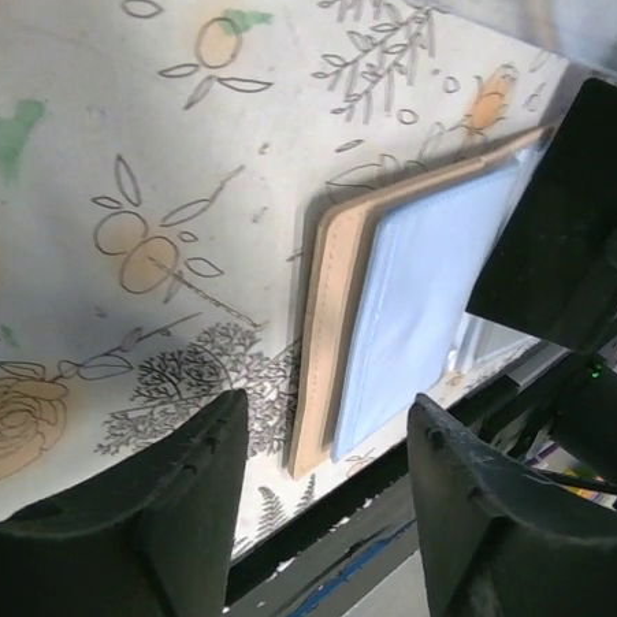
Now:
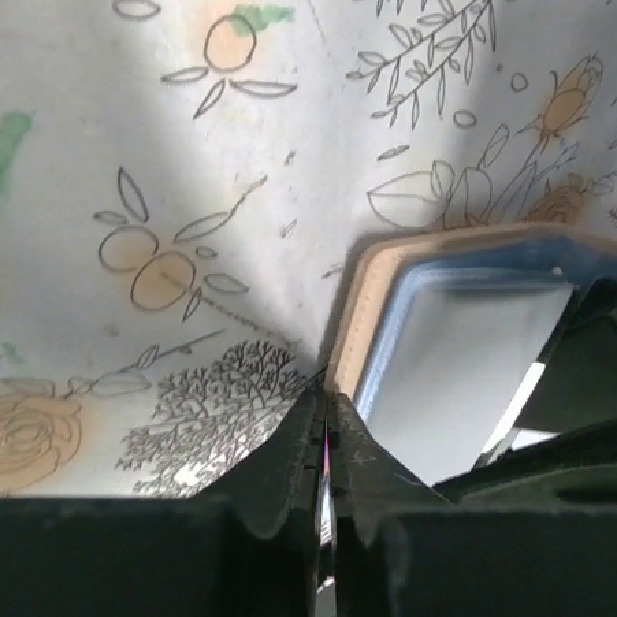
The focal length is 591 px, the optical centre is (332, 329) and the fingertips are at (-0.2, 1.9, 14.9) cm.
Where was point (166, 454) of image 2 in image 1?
[141, 438]
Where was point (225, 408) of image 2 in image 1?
[196, 390]
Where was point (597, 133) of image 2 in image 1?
[512, 132]
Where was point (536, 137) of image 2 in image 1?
[464, 134]
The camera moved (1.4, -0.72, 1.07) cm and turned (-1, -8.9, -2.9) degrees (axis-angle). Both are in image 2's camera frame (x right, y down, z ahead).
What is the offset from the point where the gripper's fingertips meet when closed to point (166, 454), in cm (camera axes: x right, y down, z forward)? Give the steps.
Match in image 1: (141, 438)
Lens distortion: small
With the camera's turn undone = (141, 438) rotated by (1, 8.9, 2.9) degrees = (234, 416)
Shift in x = 234 - 166 = 68 px
Pixels from centre = 234 - 332 = -98 px
Depth = (focal length * move right - pixels from centre * move ahead) / shift = (591 * 1.4 - (-98) * 1.07) / 68 = (827.4 - (-104.86)) / 68 = 932.26 / 68 = 13.7 cm
Right of the camera = (x - centre x) * depth / focal length = (166 - 332) * 13.7 / 591 = -3.8 cm
Down from the camera = (y - centre y) * depth / focal length = (454 - 329) * 13.7 / 591 = 2.9 cm
From the fingertips = (right, down, depth) - fingertips = (-3.8, 2.9, 13.7) - (-0.2, 1.9, 14.9) = (-3.6, 1.0, -1.2) cm
Between the fingers? maybe
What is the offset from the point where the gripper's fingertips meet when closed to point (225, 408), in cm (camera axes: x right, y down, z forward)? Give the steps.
Match in image 1: (196, 390)
Lens distortion: small
With the camera's turn undone = (196, 390) rotated by (1, 8.9, 2.9) degrees = (288, 374)
Shift in x = 288 - 225 = 63 px
Pixels from centre = 288 - 332 = -44 px
Depth = (focal length * move right - pixels from centre * move ahead) / shift = (591 * 1.4 - (-44) * 1.07) / 63 = (827.4 - (-47.08)) / 63 = 874.48 / 63 = 13.9 cm
Right of the camera = (x - centre x) * depth / focal length = (225 - 332) * 13.9 / 591 = -2.5 cm
Down from the camera = (y - centre y) * depth / focal length = (408 - 329) * 13.9 / 591 = 1.9 cm
From the fingertips = (right, down, depth) - fingertips = (-2.5, 1.9, 13.9) - (-0.2, 1.9, 14.9) = (-2.3, 0.0, -1.0) cm
Between the fingers? maybe
